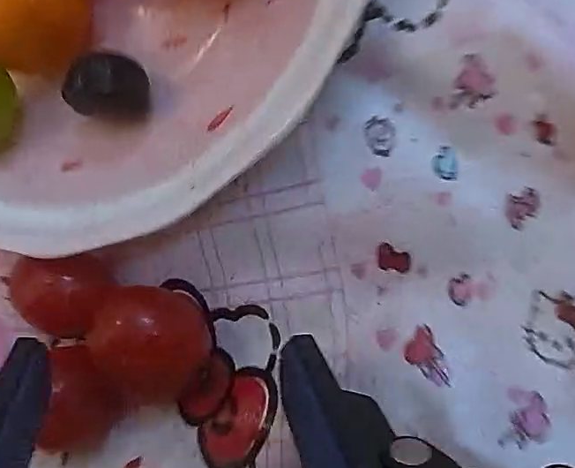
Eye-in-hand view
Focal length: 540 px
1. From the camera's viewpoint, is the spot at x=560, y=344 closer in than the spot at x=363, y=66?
Yes
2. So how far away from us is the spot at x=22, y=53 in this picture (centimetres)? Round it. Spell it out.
Fifteen centimetres
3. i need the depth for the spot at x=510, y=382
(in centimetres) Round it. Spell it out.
Twelve centimetres
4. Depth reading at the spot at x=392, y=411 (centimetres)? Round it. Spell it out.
Thirteen centimetres
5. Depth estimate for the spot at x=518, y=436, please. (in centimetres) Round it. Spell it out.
Twelve centimetres
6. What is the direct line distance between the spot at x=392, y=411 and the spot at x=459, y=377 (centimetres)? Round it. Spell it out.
Two centimetres
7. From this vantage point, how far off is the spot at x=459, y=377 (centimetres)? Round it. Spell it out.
Twelve centimetres
